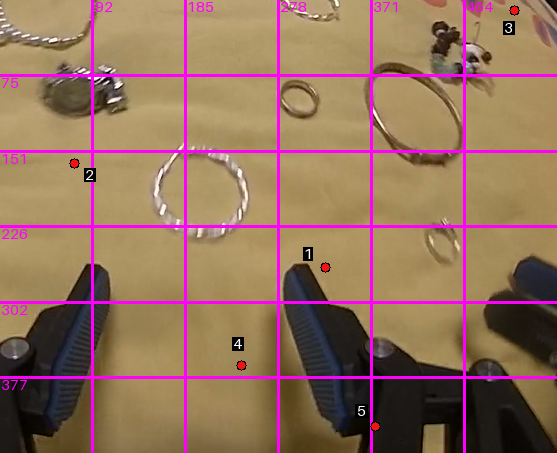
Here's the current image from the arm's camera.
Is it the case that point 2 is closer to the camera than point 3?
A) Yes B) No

A

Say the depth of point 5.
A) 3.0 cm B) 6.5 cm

B

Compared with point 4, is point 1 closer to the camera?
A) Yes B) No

B

